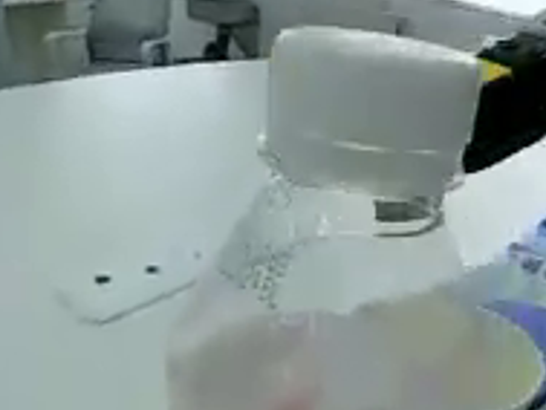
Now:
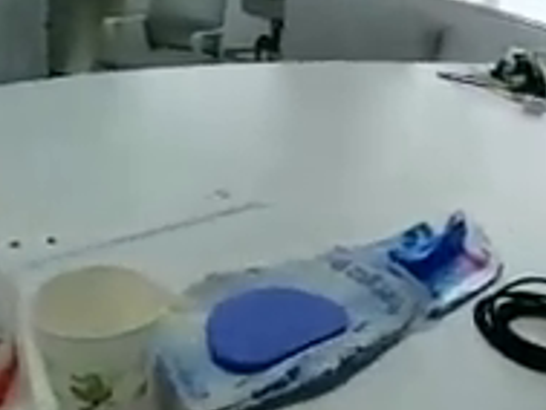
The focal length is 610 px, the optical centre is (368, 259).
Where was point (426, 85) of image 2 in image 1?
hidden
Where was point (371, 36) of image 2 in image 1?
hidden
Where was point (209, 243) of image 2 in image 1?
hidden
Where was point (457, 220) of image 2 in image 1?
out of view
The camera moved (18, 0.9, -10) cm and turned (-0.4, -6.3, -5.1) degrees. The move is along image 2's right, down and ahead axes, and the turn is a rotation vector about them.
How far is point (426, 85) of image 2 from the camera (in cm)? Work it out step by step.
Same point in image 1: hidden, so can't triangulate
Estimated depth: about 142.5 cm
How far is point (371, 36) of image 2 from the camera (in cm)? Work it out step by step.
Same point in image 1: hidden, so can't triangulate
Estimated depth: about 298.0 cm
